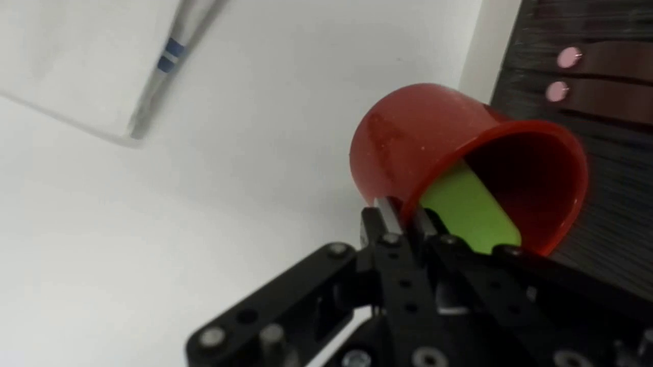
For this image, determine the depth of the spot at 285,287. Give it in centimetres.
10 cm
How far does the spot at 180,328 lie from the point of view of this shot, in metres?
0.37 m
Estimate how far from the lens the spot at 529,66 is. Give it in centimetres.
30 cm
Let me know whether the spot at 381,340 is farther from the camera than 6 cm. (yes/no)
yes
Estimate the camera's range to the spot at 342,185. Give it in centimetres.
37 cm
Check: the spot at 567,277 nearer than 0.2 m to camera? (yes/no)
yes
